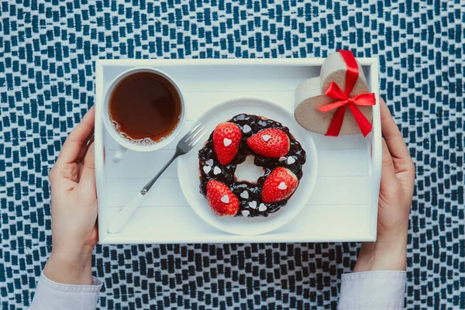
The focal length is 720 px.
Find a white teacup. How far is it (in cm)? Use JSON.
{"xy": [127, 140], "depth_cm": 81.8}
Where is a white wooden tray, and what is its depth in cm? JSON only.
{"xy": [206, 91], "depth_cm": 85.3}
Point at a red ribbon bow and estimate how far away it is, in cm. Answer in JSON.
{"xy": [347, 99], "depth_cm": 80.8}
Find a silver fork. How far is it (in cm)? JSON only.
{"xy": [145, 190], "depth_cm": 84.1}
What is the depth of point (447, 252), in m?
1.00
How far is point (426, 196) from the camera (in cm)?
99.8
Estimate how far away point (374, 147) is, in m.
0.82
